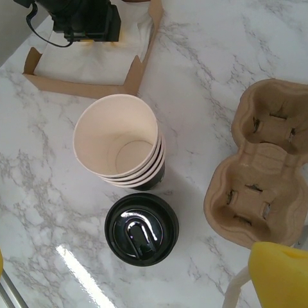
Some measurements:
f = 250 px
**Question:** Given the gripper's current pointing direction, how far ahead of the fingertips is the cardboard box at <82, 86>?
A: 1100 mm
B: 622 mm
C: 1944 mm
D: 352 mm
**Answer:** D

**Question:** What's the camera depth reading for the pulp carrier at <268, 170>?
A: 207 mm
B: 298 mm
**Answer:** B

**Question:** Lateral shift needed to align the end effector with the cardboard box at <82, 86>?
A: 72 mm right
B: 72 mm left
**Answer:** B

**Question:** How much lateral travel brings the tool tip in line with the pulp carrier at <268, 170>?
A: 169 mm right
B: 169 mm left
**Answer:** A

